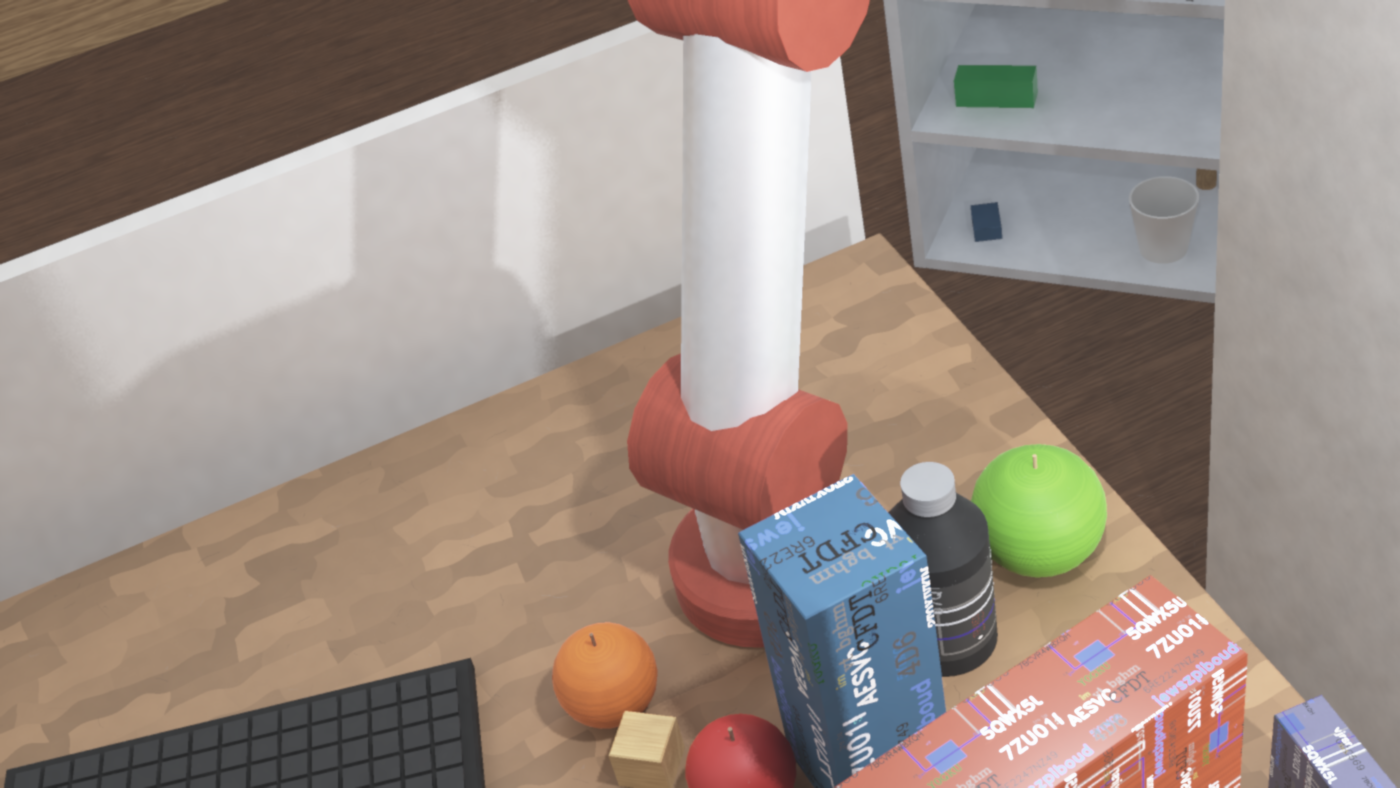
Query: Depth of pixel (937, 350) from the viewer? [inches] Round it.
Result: 50
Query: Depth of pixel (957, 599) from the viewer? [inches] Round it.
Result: 40
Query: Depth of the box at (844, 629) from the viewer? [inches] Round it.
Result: 35
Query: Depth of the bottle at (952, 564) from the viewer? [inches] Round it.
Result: 40
